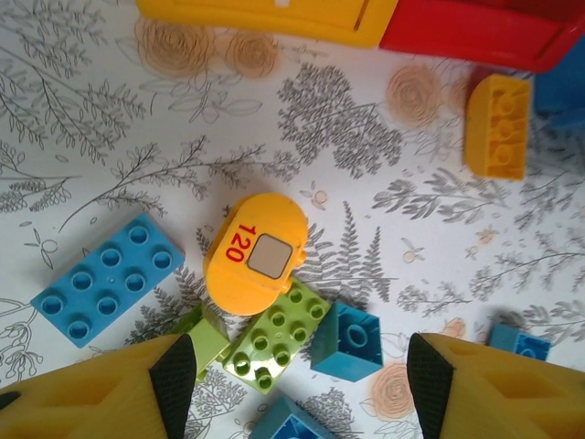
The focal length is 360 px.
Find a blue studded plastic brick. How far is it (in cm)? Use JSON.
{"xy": [82, 304], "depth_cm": 16.5}
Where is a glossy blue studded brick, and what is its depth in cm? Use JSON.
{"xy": [285, 421], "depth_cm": 19.1}
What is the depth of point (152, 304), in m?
0.192
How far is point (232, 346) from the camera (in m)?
0.204
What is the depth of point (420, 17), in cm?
18.6
